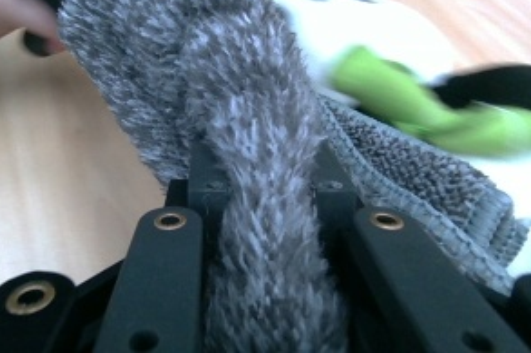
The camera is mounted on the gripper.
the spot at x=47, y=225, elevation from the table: 0.0 cm
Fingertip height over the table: 13.9 cm
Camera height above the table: 24.2 cm
